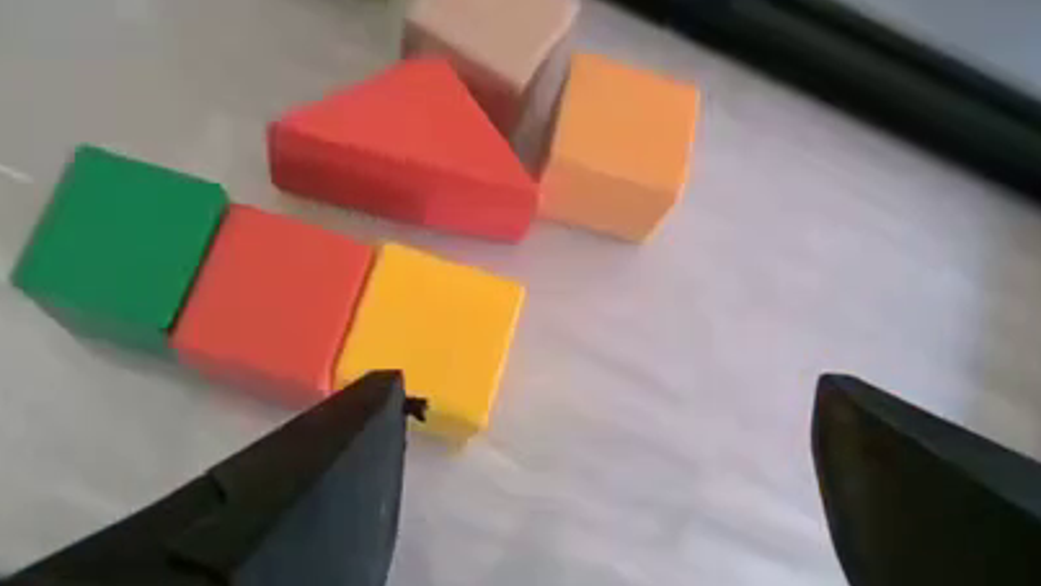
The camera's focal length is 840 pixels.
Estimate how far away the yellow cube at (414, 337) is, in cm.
16.1
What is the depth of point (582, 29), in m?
0.231
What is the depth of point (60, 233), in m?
0.156
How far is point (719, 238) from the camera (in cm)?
22.2
